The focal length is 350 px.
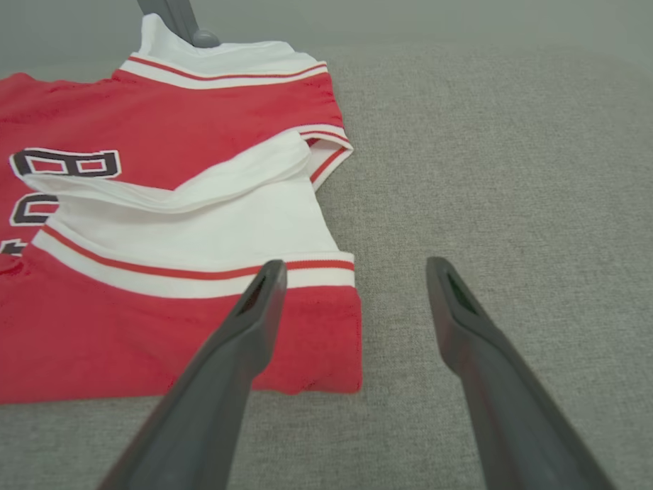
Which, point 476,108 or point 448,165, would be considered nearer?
point 448,165

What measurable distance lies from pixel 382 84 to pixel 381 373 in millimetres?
212

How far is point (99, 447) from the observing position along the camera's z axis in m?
0.15

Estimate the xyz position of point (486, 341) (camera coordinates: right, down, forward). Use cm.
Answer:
(3.5, 2.1, 7.5)

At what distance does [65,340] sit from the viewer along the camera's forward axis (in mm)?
164

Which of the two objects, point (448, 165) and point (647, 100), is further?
point (647, 100)

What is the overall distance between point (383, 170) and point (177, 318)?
141 mm

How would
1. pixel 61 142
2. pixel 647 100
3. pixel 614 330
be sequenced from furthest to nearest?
1. pixel 647 100
2. pixel 61 142
3. pixel 614 330

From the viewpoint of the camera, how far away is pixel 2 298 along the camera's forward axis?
17.3cm

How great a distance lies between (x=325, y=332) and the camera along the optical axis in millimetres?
147

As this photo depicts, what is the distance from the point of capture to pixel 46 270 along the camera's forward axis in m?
0.18

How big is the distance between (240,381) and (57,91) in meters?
0.29

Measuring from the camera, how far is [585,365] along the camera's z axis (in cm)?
15.7

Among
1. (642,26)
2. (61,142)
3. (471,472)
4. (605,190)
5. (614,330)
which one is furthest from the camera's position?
(642,26)

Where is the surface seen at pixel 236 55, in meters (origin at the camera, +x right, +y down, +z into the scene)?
(-0.072, -0.152, 0.282)

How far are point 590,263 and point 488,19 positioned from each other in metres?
0.50

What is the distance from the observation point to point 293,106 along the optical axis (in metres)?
0.24

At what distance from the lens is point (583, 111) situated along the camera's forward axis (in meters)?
0.25

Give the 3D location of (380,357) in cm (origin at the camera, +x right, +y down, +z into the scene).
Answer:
(2.5, 5.2, 16.1)

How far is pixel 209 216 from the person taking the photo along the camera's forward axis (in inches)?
7.12

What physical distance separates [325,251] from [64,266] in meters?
0.12

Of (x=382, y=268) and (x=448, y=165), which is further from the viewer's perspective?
(x=448, y=165)

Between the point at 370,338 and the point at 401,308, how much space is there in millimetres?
22
